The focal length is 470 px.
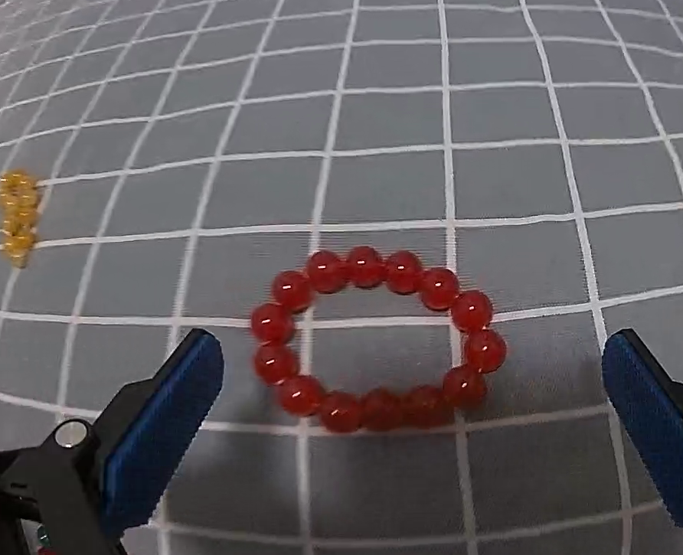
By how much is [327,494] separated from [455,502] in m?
0.039

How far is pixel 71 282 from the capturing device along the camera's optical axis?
181 millimetres

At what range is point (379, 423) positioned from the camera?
14.1 cm

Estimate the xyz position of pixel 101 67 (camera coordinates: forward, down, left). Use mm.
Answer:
(249, -123, 157)

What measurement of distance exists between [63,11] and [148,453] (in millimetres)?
386

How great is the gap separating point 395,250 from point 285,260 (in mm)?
40

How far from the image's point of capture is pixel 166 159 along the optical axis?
0.202 meters

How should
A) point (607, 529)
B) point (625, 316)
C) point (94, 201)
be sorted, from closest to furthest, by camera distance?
1. point (607, 529)
2. point (625, 316)
3. point (94, 201)

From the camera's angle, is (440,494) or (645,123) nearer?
(440,494)

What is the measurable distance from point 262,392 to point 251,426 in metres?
0.012

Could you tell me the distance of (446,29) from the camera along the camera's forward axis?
0.715 ft

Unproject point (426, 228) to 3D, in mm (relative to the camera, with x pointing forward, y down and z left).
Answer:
(168, -18, -30)

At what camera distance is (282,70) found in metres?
0.219

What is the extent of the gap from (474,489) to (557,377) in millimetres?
44

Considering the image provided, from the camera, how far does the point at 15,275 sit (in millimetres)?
187

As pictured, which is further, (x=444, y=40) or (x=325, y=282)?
(x=444, y=40)

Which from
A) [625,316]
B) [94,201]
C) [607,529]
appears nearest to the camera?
[607,529]

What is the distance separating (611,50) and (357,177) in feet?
0.506

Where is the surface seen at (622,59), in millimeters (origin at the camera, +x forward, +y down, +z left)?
(191, -110, -143)

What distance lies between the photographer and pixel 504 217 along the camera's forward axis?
0.164 m

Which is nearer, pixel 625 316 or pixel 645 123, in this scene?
pixel 625 316

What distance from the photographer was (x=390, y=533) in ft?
0.421

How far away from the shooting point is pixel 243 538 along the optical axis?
13.3 centimetres
